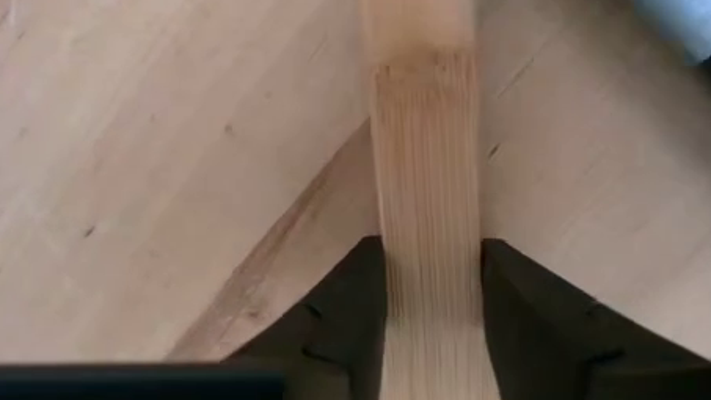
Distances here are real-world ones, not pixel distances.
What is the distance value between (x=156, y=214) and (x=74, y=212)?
1.6 centimetres

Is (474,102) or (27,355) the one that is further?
(27,355)

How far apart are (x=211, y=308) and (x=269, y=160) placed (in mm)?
33

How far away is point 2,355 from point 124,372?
93 mm

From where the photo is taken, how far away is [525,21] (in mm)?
84

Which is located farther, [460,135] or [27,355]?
[27,355]

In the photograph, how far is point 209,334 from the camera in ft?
0.345

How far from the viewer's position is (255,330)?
10.4cm

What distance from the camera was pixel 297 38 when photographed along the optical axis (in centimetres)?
8.7

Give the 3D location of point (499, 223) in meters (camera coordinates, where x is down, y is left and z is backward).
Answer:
(0.004, -0.027, -0.094)

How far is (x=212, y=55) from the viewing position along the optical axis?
89mm

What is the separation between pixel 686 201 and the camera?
0.091 meters

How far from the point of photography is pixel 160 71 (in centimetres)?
9.1

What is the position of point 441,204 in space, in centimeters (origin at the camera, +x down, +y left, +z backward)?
(0.1, -1.6, -9.1)

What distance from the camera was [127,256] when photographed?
101 millimetres

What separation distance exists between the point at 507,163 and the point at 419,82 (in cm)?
2.2

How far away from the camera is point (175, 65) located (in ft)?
0.296

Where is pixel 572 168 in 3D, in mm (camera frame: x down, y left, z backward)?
(-6, -40, -91)

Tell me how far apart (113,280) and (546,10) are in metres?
0.095
